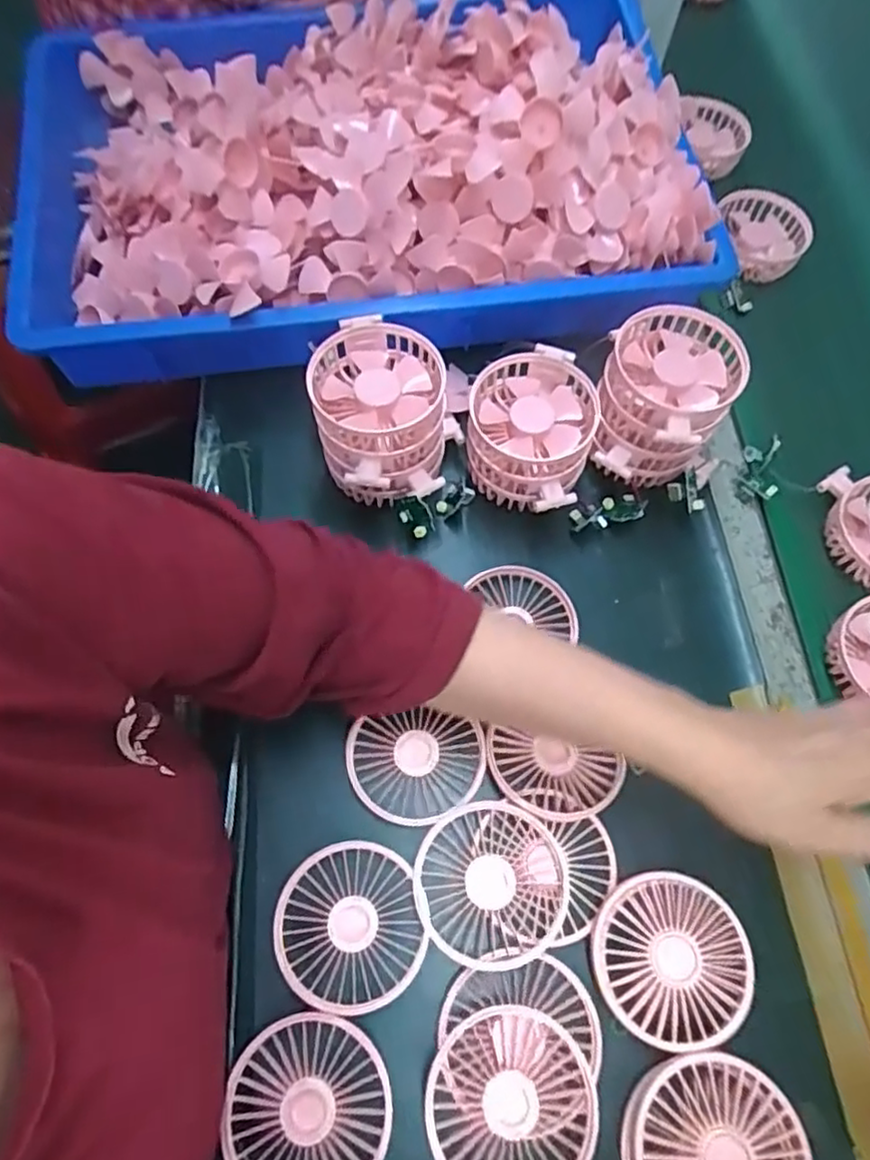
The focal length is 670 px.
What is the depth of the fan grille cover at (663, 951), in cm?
38.3
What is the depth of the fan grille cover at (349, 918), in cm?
39.9
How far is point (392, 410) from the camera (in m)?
0.436
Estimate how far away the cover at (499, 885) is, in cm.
40.0
